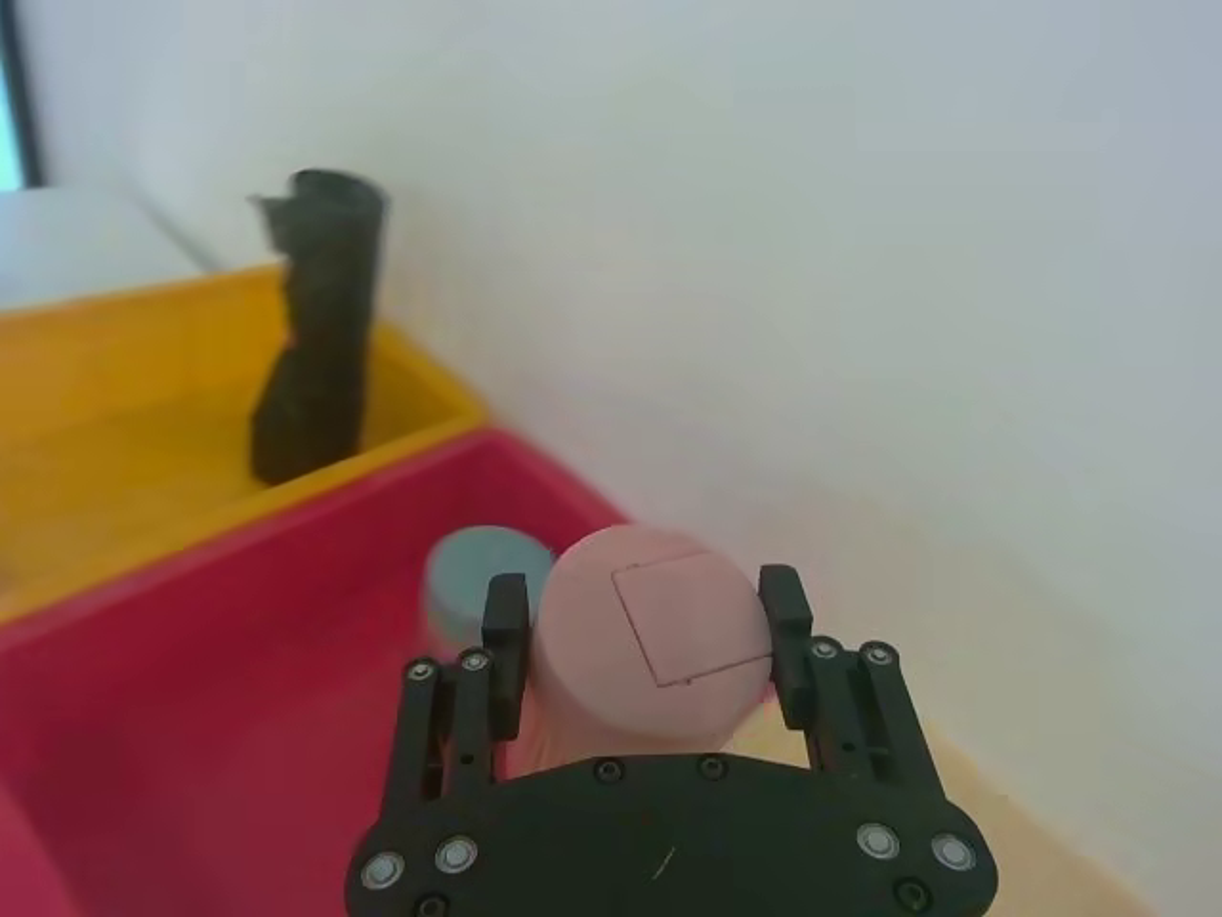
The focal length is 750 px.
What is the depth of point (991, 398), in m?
0.235
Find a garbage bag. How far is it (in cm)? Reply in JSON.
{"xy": [316, 325], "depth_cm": 33.6}
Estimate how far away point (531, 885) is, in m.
0.099
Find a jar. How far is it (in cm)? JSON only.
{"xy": [640, 660], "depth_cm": 15.4}
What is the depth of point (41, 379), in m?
0.362
